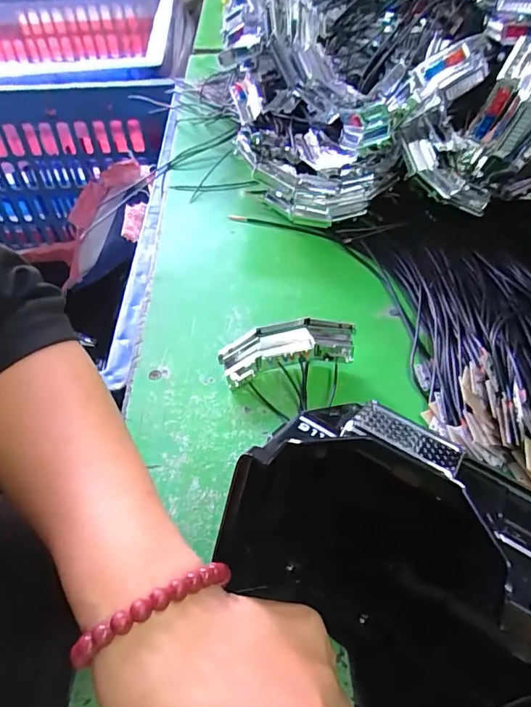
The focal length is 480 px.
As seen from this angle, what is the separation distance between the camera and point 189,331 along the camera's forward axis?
15.78 inches

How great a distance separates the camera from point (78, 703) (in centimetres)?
22.8

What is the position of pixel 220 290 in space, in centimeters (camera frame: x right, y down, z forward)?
(-4.0, -5.6, 43.6)

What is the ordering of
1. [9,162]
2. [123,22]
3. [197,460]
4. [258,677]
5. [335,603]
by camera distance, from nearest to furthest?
[258,677] → [335,603] → [197,460] → [9,162] → [123,22]

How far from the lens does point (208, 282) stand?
17.50 inches

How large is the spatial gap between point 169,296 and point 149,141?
1.886 ft

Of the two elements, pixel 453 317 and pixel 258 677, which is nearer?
pixel 258 677

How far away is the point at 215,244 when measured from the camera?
0.481 metres

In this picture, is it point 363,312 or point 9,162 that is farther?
point 9,162

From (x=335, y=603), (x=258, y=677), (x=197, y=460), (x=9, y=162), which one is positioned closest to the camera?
(x=258, y=677)

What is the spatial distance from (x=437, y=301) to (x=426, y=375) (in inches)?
2.96

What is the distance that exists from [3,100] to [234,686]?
0.981 metres

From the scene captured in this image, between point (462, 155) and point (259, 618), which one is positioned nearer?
point (259, 618)

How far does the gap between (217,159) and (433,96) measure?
26.5cm

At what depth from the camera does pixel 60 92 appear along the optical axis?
845mm

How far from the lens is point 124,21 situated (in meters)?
1.370

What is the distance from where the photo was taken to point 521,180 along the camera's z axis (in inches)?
16.44

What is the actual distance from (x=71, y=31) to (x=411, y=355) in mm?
1474

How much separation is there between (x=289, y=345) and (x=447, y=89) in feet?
0.761

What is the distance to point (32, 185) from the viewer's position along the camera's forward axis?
0.964 meters

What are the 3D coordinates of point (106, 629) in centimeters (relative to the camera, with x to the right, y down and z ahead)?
(-5.8, 10.0, 16.9)

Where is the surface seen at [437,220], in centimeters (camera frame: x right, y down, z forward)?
(16.3, -12.5, 46.5)

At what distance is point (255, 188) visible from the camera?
53.4 centimetres
